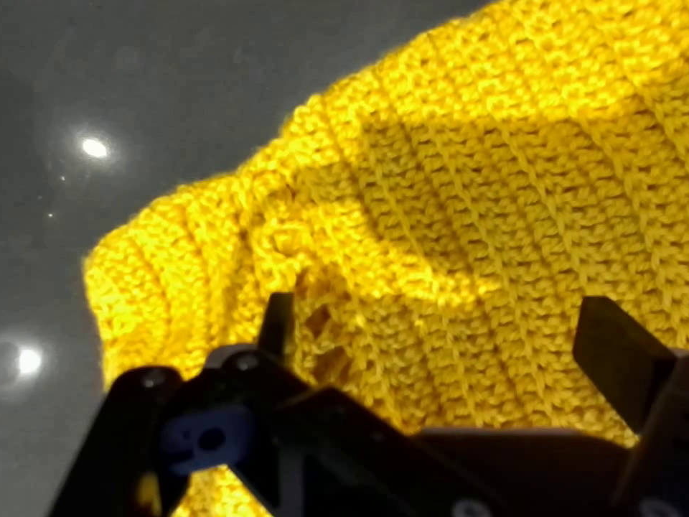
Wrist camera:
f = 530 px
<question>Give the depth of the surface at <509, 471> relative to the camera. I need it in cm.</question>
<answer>Approximately 8.7 centimetres.</answer>
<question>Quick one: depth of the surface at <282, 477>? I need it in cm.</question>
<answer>Approximately 9.7 centimetres.</answer>
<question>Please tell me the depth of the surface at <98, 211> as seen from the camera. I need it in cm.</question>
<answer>Approximately 25.8 centimetres.</answer>
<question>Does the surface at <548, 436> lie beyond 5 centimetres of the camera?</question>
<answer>yes</answer>
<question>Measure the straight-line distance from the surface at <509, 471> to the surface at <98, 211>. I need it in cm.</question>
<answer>I'd say 23.4 centimetres.</answer>
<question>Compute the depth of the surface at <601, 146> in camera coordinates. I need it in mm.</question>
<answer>It's 185 millimetres away.</answer>
